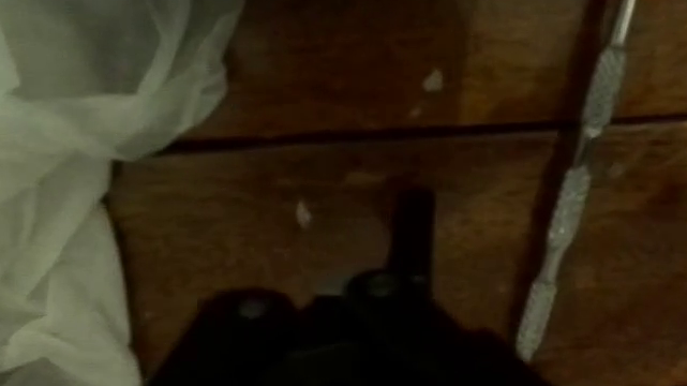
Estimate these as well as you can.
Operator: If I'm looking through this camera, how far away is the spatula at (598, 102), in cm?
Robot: 16.2 cm
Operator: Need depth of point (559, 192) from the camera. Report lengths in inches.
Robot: 6.8 in
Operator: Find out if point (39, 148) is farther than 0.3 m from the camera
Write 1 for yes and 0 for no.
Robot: 0
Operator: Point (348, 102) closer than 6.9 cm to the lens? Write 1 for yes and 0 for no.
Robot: 0
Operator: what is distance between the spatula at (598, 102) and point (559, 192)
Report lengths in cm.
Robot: 2.3 cm
